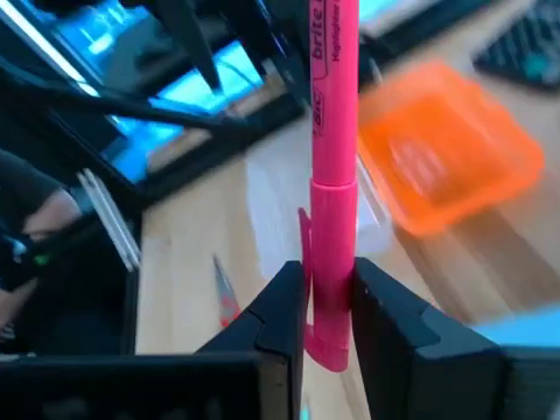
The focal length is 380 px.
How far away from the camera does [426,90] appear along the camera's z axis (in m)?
0.456

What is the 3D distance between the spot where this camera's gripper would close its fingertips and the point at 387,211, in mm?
244

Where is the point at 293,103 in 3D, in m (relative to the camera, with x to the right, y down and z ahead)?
(0.021, -0.158, 0.558)

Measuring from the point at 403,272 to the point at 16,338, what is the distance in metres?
1.194

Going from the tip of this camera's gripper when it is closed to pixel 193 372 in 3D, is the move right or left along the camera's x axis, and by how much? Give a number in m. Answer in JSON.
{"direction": "left", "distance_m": 0.022}

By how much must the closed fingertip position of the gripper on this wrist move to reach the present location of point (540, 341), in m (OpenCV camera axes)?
(0.164, 0.070, 0.140)

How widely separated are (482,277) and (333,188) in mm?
262

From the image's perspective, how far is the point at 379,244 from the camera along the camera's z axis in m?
0.345

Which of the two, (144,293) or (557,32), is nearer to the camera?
(557,32)

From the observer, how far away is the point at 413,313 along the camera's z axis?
0.231ft

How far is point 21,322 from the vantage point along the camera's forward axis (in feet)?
3.547

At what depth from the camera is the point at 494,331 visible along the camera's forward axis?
266mm

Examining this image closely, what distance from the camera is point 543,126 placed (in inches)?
13.90

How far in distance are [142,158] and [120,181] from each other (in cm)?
12.6

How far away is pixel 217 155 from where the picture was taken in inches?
22.73

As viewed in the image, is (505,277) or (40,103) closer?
(505,277)

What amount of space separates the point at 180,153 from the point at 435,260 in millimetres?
449

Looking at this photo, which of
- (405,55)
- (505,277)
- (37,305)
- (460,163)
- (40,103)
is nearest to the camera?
(505,277)

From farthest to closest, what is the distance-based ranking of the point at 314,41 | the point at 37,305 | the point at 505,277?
1. the point at 37,305
2. the point at 505,277
3. the point at 314,41

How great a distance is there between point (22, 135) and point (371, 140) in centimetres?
44.0

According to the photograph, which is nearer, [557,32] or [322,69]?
[322,69]

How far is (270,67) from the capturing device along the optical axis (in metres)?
0.690

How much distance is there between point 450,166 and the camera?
37.3 cm

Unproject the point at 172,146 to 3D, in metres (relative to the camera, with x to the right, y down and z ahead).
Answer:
(-0.192, -0.113, 0.680)

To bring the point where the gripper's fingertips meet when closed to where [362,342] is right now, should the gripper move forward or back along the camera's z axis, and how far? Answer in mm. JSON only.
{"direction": "back", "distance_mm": 24}

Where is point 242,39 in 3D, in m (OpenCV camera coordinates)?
(-0.078, -0.358, 0.791)

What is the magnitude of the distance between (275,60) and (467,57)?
336 mm
